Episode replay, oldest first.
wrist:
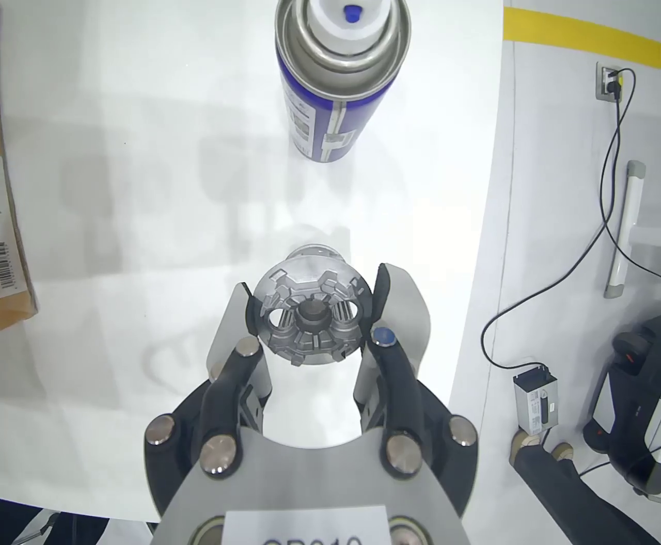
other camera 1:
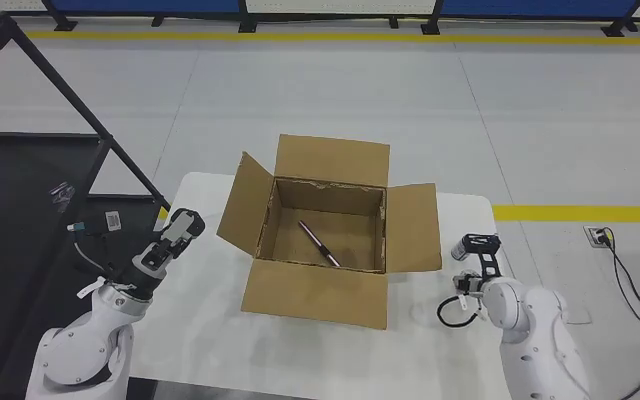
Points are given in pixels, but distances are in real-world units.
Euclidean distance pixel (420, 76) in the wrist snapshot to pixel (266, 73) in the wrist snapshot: 108 millimeters.
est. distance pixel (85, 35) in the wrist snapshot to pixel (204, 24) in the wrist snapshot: 85 millimeters.
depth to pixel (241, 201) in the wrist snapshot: 183 millimeters.
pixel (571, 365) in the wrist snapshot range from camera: 911 millimeters.
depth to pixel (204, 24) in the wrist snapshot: 153 millimeters.
